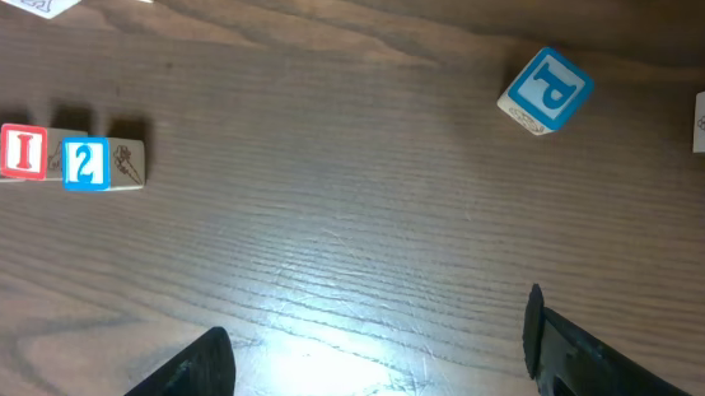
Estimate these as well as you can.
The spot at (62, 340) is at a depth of 28.5 cm.
